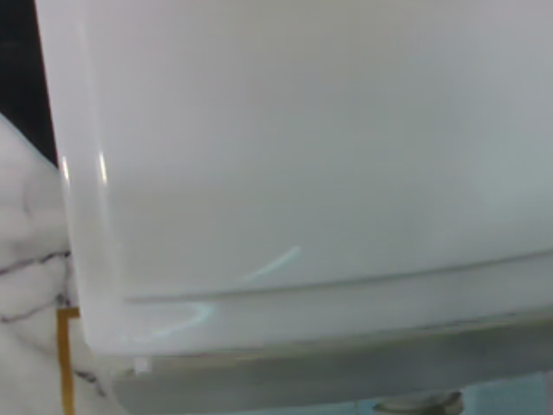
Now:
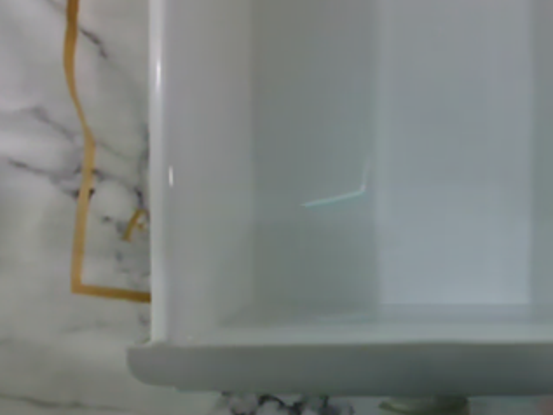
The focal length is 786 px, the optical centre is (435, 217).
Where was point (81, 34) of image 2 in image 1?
[76, 372]
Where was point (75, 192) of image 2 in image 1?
out of view
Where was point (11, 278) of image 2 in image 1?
out of view
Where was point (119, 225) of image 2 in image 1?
out of view
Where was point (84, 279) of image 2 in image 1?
out of view
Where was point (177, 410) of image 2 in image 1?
out of view
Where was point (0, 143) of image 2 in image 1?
out of view
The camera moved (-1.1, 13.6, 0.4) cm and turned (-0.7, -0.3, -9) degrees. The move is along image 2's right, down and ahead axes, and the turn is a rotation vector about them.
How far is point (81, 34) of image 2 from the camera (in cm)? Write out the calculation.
Match in image 1: (76, 372)
Lens distortion: small
With the camera's turn undone = (76, 372) rotated by (0.7, 0.3, 9) degrees = (63, 304)
Parallax in y = 304 − 34 = 270 px
Pixels from centre = 304 − 217 = 87 px
Depth = (focal length × move down − pixels from centre × move ahead) ÷ parallax = (786 × 13.6 − 87 × 0.4) ÷ 270 = (10689.6 − 34.8) ÷ 270 = 10654.8 ÷ 270 = 39.5 cm
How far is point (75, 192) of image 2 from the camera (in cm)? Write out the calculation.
Match in image 1: out of view, so can't triangulate
Depth by eye ≈ 39.7 cm
